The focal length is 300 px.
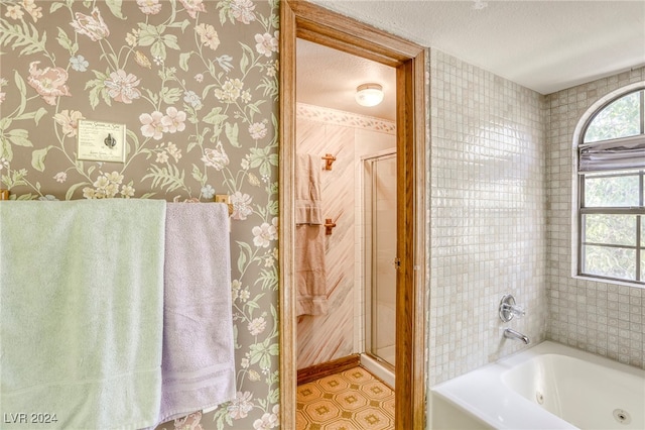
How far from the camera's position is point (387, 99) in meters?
2.37

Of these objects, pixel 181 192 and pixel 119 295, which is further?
pixel 181 192

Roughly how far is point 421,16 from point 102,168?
131cm

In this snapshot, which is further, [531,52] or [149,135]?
[531,52]

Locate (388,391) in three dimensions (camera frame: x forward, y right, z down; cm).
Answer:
(239, 53, 141)

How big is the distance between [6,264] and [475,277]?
1856mm

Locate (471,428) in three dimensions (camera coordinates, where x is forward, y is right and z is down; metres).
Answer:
(1.31, 0.65, 0.93)

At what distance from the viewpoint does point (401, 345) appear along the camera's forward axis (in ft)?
4.94

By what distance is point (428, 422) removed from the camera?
150 centimetres

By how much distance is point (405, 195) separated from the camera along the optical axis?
1.47 meters

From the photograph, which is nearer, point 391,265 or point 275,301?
point 275,301

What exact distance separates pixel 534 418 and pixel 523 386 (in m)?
0.53

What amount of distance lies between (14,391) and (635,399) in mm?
2602

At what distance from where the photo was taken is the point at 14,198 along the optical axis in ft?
2.50

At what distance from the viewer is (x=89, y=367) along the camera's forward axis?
2.44ft

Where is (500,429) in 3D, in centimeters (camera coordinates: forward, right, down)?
(120, 71, 86)

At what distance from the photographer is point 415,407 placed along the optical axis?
4.77 ft

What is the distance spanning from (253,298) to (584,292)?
2103mm

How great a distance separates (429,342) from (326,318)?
50.7 inches

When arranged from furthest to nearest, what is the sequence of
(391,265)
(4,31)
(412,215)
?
(391,265) → (412,215) → (4,31)

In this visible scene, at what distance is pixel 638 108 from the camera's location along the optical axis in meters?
1.78

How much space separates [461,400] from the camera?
1.39 metres

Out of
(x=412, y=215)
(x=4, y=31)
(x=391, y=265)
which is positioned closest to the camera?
(x=4, y=31)
